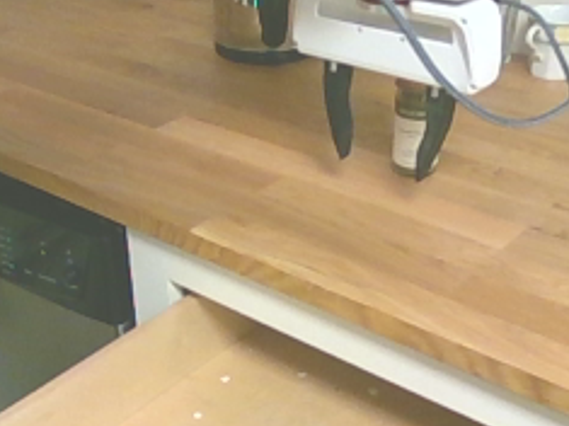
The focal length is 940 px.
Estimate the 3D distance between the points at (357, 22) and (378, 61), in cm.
3.9
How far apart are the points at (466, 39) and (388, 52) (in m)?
0.080
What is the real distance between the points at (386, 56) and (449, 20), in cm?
7.2
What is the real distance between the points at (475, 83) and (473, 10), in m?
0.060
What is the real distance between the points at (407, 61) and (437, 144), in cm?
8.3
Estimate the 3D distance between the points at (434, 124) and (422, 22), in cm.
9.0
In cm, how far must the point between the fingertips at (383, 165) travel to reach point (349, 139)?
4.3
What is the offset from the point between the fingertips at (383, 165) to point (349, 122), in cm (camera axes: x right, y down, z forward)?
-3.2, -4.2, 0.3
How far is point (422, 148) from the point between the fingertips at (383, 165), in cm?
5.8
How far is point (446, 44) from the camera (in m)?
0.777
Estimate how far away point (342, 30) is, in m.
0.840
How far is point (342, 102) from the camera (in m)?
0.882
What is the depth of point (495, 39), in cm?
77.0
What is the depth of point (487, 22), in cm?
75.8
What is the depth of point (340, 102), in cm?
88.4
